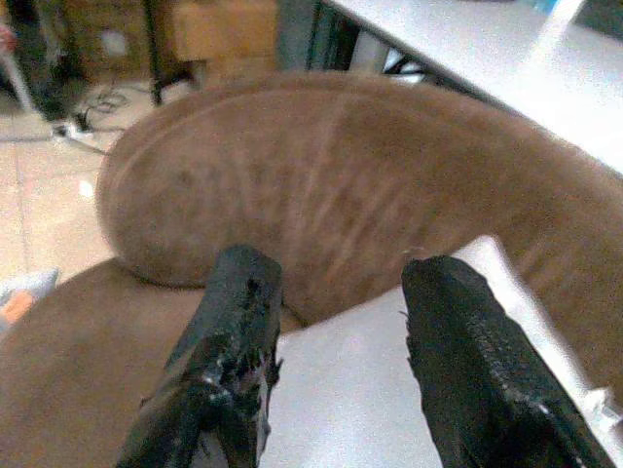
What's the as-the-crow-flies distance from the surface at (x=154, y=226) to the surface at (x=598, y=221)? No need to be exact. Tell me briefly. Roughly 0.57 meters in a straight line.
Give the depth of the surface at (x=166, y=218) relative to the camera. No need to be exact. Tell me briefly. 0.59 meters, roughly.
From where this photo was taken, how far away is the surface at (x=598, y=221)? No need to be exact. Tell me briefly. Roughly 0.42 meters.
